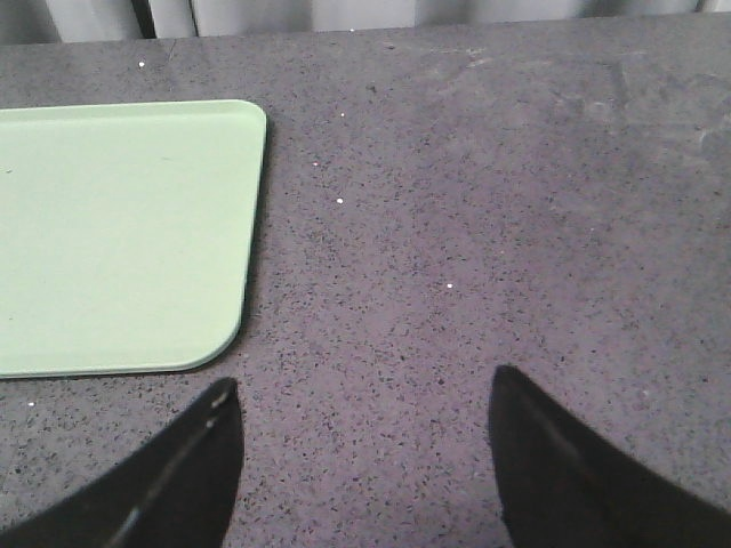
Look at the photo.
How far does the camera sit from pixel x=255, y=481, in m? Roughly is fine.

Its depth is about 0.29 m.

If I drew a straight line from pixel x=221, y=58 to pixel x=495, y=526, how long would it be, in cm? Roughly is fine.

Approximately 48 cm.

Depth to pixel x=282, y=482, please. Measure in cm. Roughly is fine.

Estimated at 29 cm.

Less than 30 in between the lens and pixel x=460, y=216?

Yes.

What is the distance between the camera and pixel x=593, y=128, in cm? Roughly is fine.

Its depth is about 47 cm.

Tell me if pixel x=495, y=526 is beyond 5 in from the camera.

Yes.

